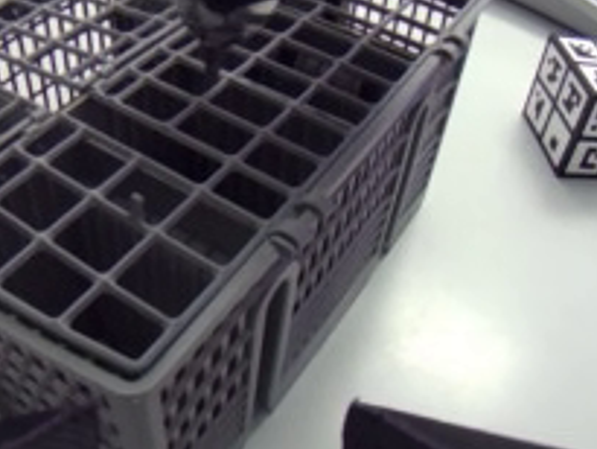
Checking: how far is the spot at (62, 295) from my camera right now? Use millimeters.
144 millimeters
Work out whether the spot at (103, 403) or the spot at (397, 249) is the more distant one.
the spot at (397, 249)
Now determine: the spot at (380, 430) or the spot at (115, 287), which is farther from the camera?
the spot at (115, 287)
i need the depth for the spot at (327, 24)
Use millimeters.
216 millimeters
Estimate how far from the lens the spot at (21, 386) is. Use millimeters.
162 millimeters
